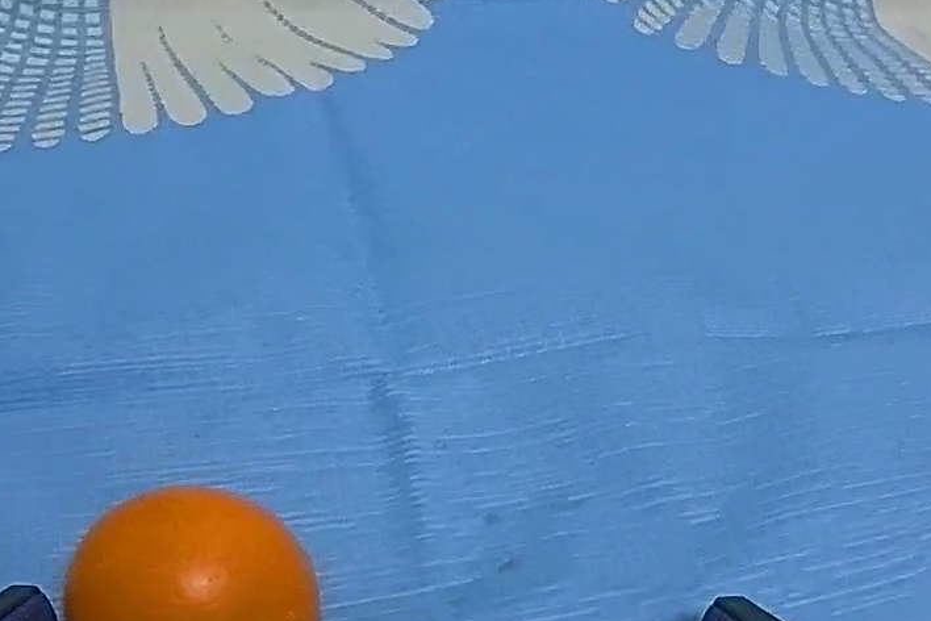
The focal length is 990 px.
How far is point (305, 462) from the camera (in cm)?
18.1
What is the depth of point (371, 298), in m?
0.216
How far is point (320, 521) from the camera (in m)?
0.171
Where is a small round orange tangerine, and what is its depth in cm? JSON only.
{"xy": [188, 603], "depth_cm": 13.2}
